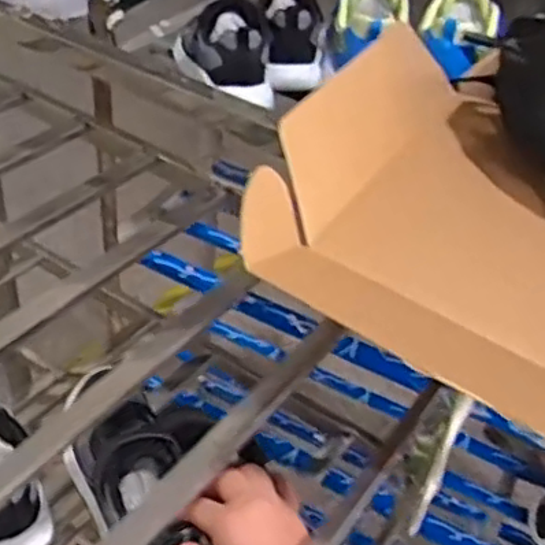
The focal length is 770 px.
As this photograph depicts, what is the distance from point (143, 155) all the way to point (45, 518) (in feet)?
1.13

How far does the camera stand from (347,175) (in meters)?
0.56

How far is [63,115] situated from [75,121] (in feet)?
0.05

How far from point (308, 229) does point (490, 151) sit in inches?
7.25

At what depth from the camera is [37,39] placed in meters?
0.75

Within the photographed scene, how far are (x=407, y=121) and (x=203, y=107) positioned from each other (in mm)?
186

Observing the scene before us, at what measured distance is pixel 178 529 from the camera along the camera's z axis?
0.55 metres

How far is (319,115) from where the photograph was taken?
1.778 feet

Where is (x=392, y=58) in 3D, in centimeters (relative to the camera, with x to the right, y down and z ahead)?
(9.4, -16.8, 61.0)

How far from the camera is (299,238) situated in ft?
1.74

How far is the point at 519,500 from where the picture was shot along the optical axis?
3.284 ft

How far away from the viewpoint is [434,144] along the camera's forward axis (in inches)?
23.97

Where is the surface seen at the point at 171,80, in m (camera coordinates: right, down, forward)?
(-0.090, -0.170, 0.686)

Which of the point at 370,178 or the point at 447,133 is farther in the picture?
the point at 447,133

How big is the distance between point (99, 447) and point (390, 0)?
0.54m

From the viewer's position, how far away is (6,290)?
3.570 feet

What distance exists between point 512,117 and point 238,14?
0.32 m

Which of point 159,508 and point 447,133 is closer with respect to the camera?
point 159,508

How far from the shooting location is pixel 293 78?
31.93 inches

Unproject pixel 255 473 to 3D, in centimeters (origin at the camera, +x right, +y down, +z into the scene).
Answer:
(-1.3, 15.0, 57.1)
